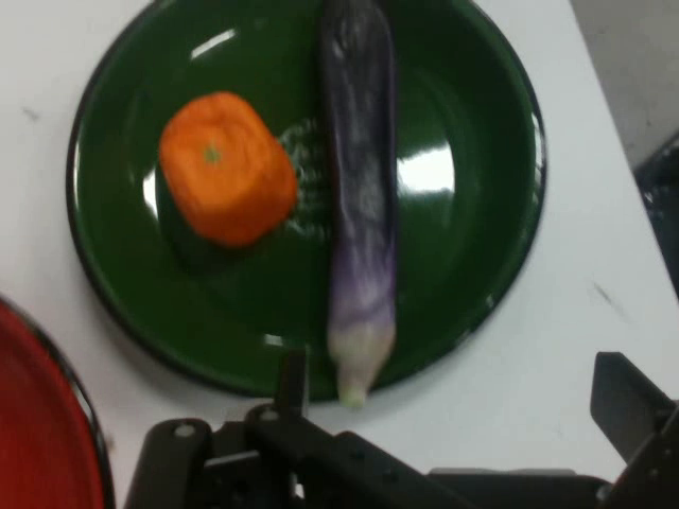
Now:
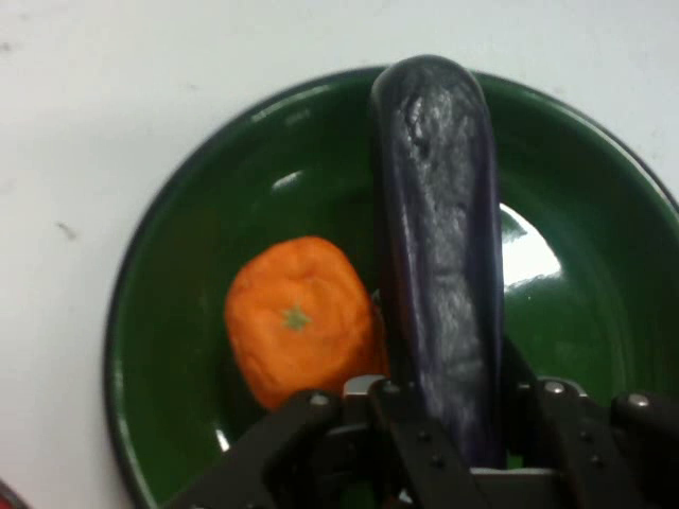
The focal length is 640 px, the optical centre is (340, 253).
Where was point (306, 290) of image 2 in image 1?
[218, 132]
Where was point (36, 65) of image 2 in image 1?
out of view
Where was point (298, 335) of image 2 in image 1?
[214, 166]
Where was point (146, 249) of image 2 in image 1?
[93, 115]
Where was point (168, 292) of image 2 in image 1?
[115, 150]
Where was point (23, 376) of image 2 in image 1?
[8, 227]
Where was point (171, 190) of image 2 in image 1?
[108, 66]
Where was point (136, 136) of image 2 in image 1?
[79, 29]
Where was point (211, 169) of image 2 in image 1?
[141, 48]
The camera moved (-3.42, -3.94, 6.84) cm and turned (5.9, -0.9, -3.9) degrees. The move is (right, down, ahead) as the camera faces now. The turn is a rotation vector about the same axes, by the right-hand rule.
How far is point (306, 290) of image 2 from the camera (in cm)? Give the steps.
Same point in image 1: (218, 132)
Lens distortion: small
Without the rotation = (218, 132) rotated by (-5.9, 0.9, 3.9) degrees = (236, 192)
Disparity in y = 192 - 290 = -98 px
Pixels from centre = 192 - 253 = -61 px
Depth = (focal length * move down - pixels from centre * move ahead) / disparity = (640 * (-3.94) - (-61) * 6.84) / (-98) = (-2521.6 - (-417.24)) / (-98) = -2104.36 / (-98) = 21.5 cm
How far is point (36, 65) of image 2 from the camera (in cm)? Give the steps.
Same point in image 1: out of view, so can't triangulate
Depth by eye ~ 30.2 cm
